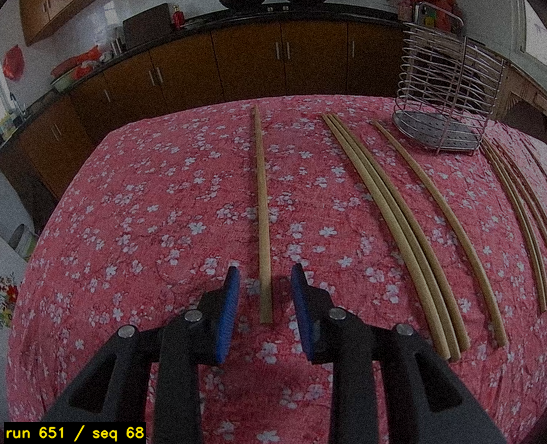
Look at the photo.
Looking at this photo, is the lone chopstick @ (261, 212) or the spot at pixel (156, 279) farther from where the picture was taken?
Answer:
the lone chopstick @ (261, 212)
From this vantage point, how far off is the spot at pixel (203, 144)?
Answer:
220 millimetres
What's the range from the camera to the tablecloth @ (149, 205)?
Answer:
171 millimetres
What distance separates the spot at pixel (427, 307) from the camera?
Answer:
100 millimetres
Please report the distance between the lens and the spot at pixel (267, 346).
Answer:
103 millimetres
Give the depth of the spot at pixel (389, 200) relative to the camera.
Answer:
149 millimetres
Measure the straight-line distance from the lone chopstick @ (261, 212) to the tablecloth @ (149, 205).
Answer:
99 millimetres
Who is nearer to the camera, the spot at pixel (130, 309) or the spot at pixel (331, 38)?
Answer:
the spot at pixel (130, 309)
